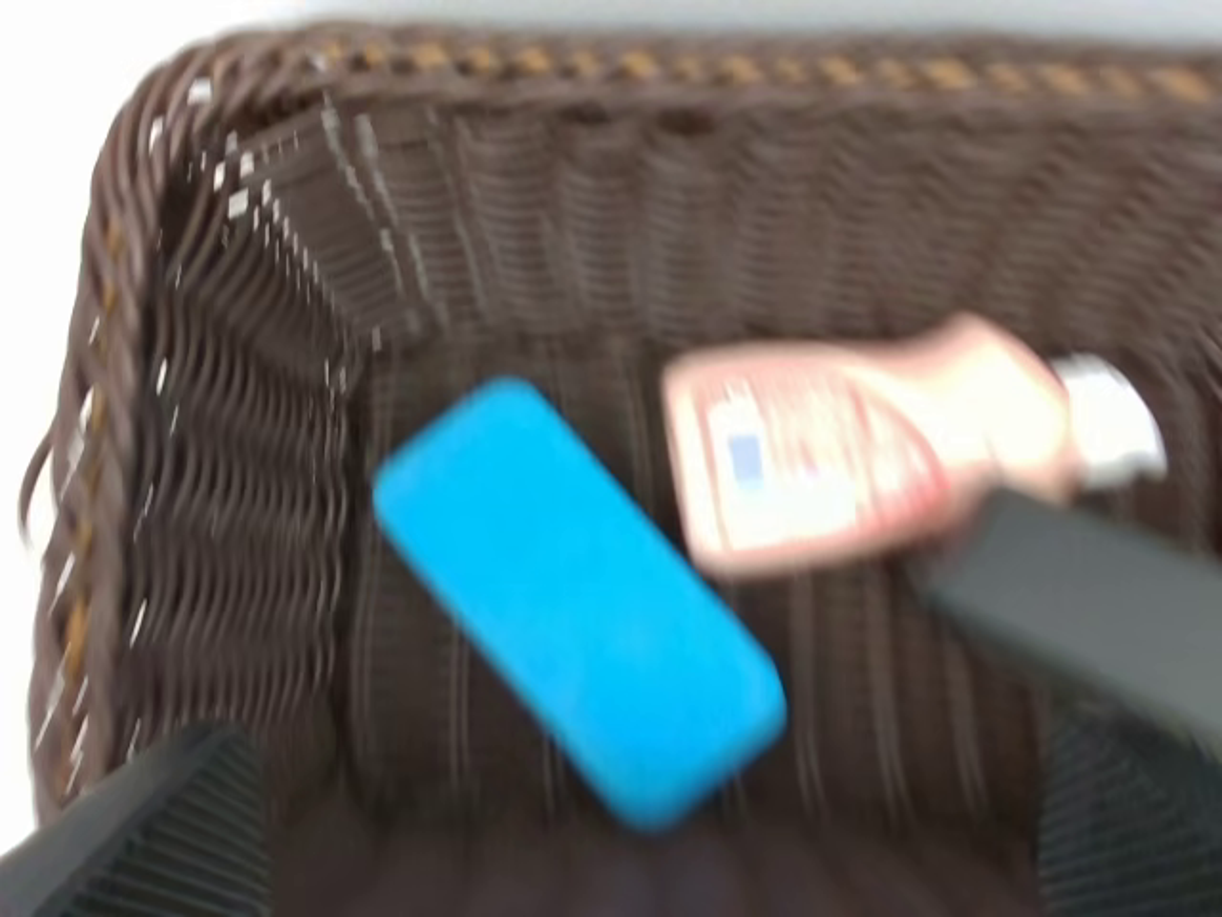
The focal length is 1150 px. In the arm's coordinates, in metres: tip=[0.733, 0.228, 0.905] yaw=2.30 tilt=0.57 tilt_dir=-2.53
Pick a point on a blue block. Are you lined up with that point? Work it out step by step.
Blue block: pixel (575, 602)
Going straight down, the gripper lands at: (587, 701)
Gap right in the image ≈ -0.003 m
Gap up in the image ≈ 0.023 m
Image right, in the arm's axes = (cos(yaw), sin(yaw)) = (cos(2.30), sin(2.30)) = (-0.666, 0.746)
Image up, in the arm's axes = (-sin(yaw), cos(yaw)) = (-0.746, -0.666)
Move = gap right × image right + gap up × image up = -0.003 × (-0.666, 0.746) + 0.023 × (-0.746, -0.666) = (-0.015, -0.018) m
New position = tip + move = (0.733, 0.228) + (-0.015, -0.018) = (0.718, 0.210) m
Length of the move = √((-0.015)² + (-0.018)²) = 0.023 m
Lined up (within 0.02 m)? 0.023 ≥ 0.02, so no
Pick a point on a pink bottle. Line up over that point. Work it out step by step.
Pink bottle: pixel (860, 449)
Going straight down, the gripper lands at: (587, 701)
Gap right in the image ≈ 0.063 m
Gap up in the image ≈ 0.057 m
Image right, in the arm's axes = (cos(yaw), sin(yaw)) = (cos(2.30), sin(2.30)) = (-0.666, 0.746)
Image up, in the arm's axes = (-sin(yaw), cos(yaw)) = (-0.746, -0.666)
Move = gap right × image right + gap up × image up = 0.063 × (-0.666, 0.746) + 0.057 × (-0.746, -0.666) = (-0.084, 0.009) m
New position = tip + move = (0.733, 0.228) + (-0.084, 0.009) = (0.649, 0.237) m
Length of the move = √((-0.084)² + 0.009²) = 0.084 m
Lined up before the move (within 0.02 m)? 0.084 ≥ 0.02, so no
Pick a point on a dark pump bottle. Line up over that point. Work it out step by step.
Dark pump bottle: pixel (1089, 595)
Going straight down, the gripper lands at: (587, 701)
Gap right in the image ≈ 0.096 m
Gap up in the image ≈ 0.022 m
Image right, in the arm's axes = (cos(yaw), sin(yaw)) = (cos(2.30), sin(2.30)) = (-0.666, 0.746)
Image up, in the arm's axes = (-sin(yaw), cos(yaw)) = (-0.746, -0.666)
Move = gap right × image right + gap up × image up = 0.096 × (-0.666, 0.746) + 0.022 × (-0.746, -0.666) = (-0.080, 0.057) m
New position = tip + move = (0.733, 0.228) + (-0.080, 0.057) = (0.653, 0.285) m
Length of the move = √((-0.080)² + 0.057²) = 0.098 m
Lined up before the move (within 0.02 m)? 0.098 ≥ 0.02, so no
